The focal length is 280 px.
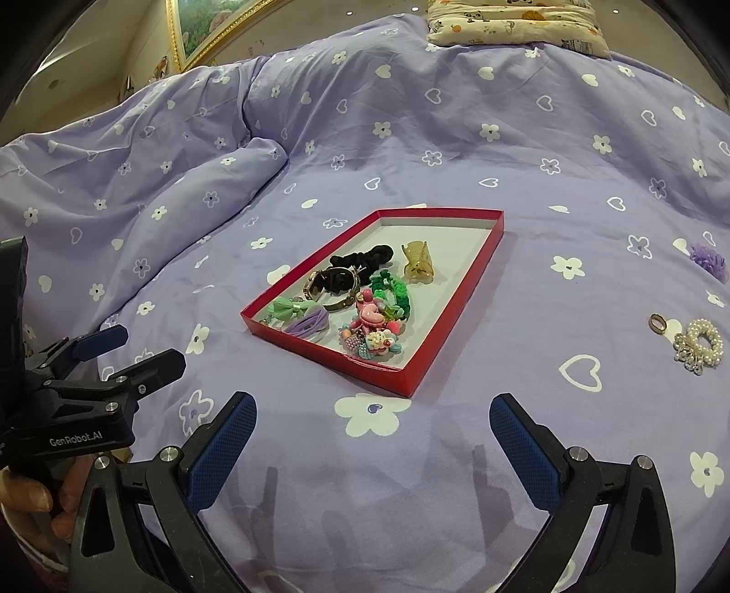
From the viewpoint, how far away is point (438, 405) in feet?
0.55

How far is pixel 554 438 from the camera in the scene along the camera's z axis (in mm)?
71

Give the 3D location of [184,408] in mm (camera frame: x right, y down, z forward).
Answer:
(-153, 79, 183)

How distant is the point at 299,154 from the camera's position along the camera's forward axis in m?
0.70

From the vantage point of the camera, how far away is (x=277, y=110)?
651 millimetres

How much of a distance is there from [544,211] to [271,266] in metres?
0.42

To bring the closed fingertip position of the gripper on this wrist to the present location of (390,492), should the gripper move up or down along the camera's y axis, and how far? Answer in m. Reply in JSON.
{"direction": "down", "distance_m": 0.053}

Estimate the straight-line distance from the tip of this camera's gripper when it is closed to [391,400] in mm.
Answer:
42

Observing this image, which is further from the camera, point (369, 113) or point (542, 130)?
point (369, 113)

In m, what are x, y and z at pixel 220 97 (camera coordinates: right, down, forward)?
(-0.522, -0.748, 0.651)

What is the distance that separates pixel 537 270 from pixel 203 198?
2.361 ft

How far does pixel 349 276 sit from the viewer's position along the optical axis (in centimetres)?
31.5

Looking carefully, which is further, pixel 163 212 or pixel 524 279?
pixel 163 212

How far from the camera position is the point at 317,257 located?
0.37m

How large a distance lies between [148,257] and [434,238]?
1.973 ft

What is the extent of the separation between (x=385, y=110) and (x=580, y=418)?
65.6 cm

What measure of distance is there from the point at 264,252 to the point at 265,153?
45.9 cm

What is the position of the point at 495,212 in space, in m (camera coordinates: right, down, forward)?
(0.168, -0.135, 0.335)

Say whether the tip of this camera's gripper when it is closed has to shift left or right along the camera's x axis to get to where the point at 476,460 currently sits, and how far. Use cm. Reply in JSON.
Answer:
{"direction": "right", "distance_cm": 5.3}

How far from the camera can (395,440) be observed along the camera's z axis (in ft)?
0.46

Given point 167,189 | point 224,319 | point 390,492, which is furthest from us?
point 167,189

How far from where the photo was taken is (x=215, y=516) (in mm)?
115

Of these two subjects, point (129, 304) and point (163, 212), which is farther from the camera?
point (163, 212)

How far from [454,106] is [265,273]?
50.2 centimetres

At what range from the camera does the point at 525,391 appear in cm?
16.1

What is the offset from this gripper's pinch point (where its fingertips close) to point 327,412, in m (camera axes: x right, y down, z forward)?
(-0.027, 0.024, 0.034)

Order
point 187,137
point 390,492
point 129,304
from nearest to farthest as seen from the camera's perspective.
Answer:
point 390,492 < point 129,304 < point 187,137
